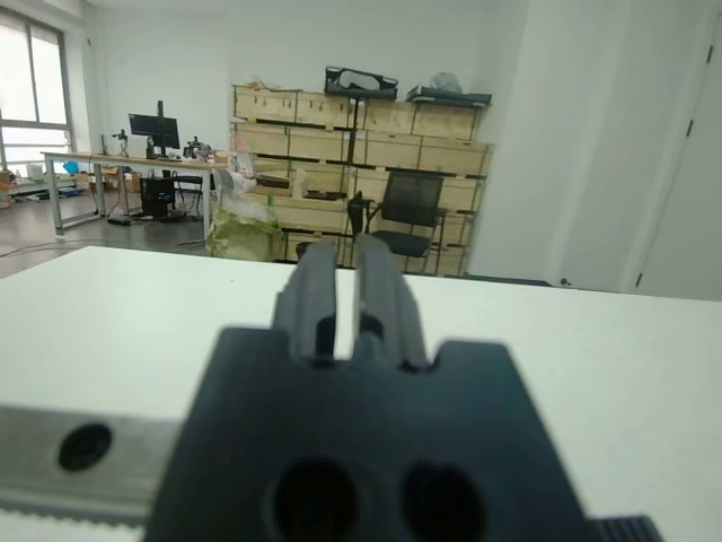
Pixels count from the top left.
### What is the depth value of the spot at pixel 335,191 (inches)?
114.6 in

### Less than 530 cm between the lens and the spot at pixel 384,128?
Yes

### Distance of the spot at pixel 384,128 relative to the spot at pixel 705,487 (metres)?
2.987 m

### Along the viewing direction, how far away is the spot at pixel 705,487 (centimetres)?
23.2 cm

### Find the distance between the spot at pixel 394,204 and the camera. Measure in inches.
103.3 in

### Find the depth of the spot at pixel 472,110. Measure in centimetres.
277.4 cm

